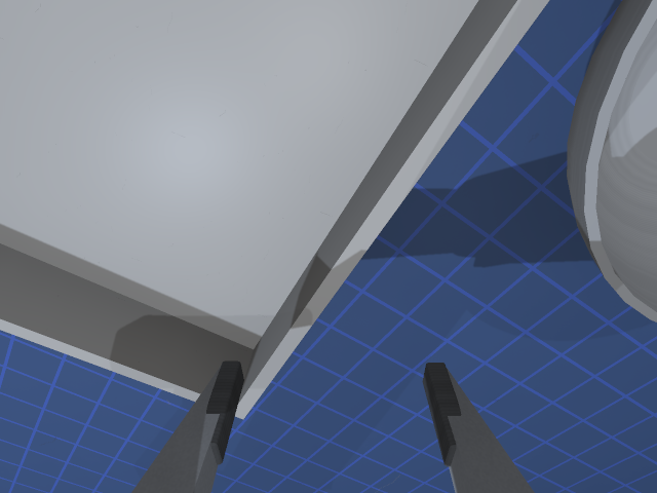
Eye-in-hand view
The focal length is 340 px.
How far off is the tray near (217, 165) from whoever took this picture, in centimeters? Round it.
It's 15 centimeters away.
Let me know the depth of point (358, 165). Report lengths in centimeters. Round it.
I'd estimate 14 centimeters.
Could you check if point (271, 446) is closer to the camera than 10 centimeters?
No.
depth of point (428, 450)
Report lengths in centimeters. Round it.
Roughly 25 centimeters from the viewpoint.
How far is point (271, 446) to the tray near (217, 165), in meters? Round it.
Looks like 0.21 meters.
